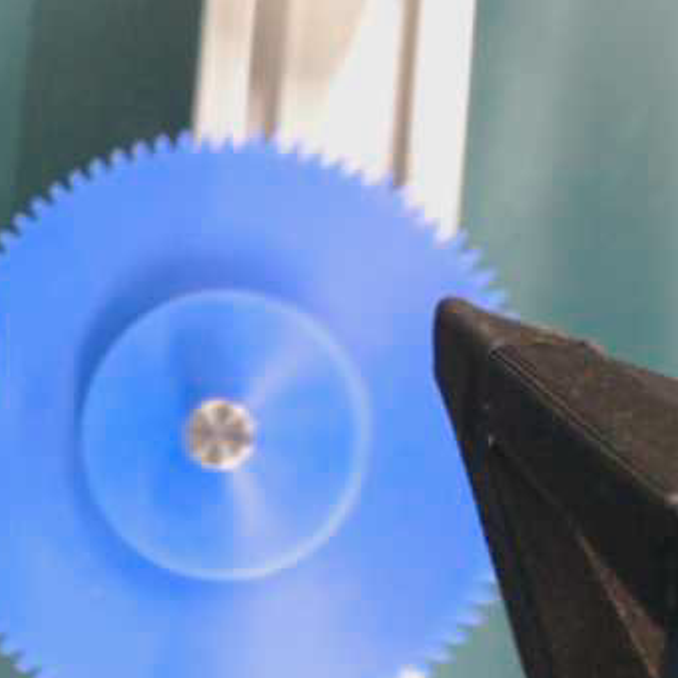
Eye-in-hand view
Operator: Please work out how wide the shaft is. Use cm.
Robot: 1 centimetre.
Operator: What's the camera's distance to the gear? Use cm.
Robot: 22 centimetres.
